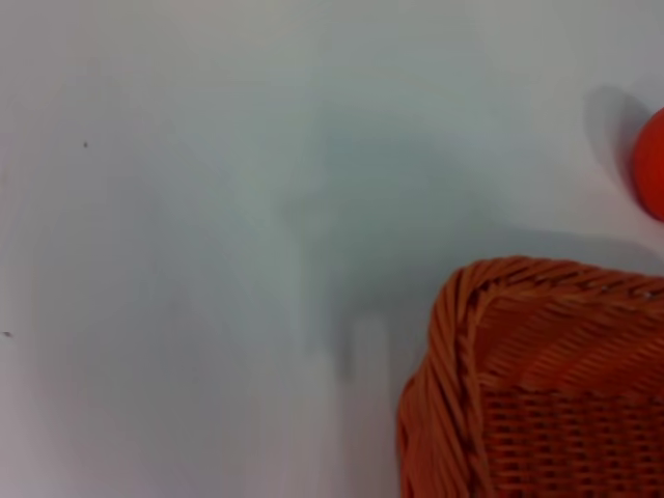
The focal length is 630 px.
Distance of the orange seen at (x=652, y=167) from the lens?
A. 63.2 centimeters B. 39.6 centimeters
B.
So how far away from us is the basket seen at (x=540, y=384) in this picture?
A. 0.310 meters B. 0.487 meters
A.
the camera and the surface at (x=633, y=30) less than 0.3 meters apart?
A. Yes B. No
B.
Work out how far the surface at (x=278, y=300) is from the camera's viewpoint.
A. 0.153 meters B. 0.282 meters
B.
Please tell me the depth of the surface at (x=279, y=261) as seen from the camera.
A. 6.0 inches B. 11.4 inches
B.
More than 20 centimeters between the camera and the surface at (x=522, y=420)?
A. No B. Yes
B.
